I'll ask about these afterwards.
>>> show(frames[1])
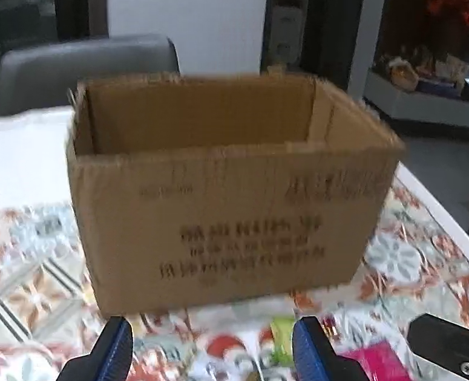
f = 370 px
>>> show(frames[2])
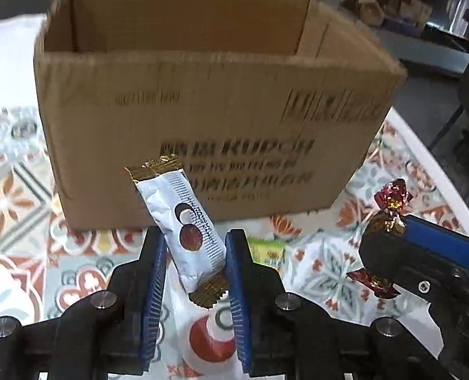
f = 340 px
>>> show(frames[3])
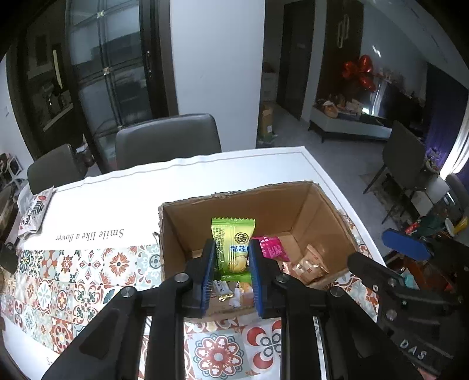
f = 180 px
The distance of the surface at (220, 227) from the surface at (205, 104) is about 123.4 centimetres.
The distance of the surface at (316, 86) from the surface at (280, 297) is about 263.4 centimetres.
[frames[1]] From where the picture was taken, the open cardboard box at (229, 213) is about 24.5 centimetres away.
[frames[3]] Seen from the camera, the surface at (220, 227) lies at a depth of 12.8 centimetres.
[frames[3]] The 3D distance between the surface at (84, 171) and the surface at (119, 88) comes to 126.0 centimetres.
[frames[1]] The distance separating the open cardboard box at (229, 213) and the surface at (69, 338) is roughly 16.8 centimetres.
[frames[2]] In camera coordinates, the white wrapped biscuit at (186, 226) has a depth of 11.4 centimetres.
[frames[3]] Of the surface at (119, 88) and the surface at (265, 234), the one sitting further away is the surface at (119, 88).
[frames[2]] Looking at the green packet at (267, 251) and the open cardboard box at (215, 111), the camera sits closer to the open cardboard box.
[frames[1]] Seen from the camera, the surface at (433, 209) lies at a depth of 46.1 centimetres.
